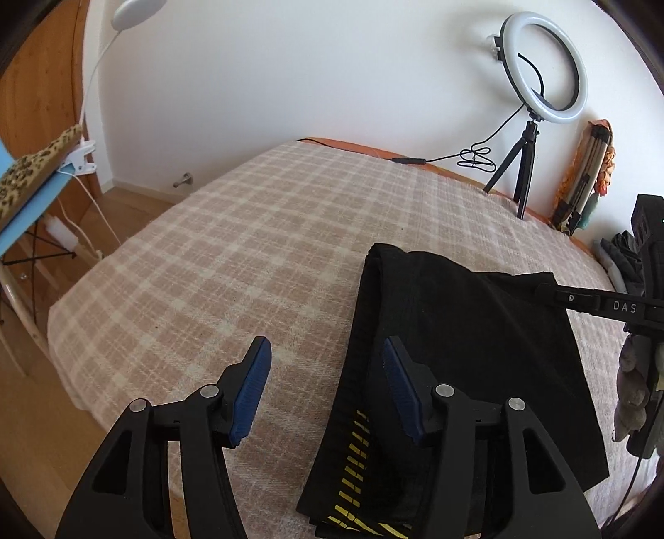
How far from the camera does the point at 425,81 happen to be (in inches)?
15.53

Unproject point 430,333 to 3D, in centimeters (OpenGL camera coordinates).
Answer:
(7.4, -4.2, -16.9)

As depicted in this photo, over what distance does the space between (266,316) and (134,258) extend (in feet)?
0.543

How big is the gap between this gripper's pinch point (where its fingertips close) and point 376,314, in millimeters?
59

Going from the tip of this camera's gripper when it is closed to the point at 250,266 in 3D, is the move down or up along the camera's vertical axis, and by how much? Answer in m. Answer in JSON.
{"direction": "up", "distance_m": 0.042}

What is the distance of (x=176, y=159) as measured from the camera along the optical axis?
77.3cm

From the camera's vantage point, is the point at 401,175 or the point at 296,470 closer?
the point at 296,470

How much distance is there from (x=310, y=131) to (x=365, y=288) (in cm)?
53.0

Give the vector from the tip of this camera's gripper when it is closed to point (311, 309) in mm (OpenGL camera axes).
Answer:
(-12, 9, -56)

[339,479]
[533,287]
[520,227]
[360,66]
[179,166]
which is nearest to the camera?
[339,479]

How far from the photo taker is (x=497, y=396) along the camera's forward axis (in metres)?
0.135

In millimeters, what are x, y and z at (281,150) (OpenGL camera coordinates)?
(-90, 241, -449)

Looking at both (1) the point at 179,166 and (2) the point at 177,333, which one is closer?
(2) the point at 177,333

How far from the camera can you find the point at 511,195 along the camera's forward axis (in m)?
0.474

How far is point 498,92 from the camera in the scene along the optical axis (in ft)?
1.118

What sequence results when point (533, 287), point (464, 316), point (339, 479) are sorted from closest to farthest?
1. point (339, 479)
2. point (464, 316)
3. point (533, 287)

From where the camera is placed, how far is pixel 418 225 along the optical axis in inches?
11.31

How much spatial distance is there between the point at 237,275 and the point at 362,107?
498 millimetres

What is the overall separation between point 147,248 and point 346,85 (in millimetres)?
522

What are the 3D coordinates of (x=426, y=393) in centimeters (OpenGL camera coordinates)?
(3.3, -4.0, -7.4)

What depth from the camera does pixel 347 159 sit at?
1.425ft

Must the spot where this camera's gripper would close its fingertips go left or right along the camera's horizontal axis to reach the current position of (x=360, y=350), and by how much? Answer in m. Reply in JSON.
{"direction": "right", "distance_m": 0.021}

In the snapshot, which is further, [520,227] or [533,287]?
[520,227]

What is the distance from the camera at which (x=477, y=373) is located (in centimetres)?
14.9

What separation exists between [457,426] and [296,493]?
0.323ft

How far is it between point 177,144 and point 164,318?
2.845 ft

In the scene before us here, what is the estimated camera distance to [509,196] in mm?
477
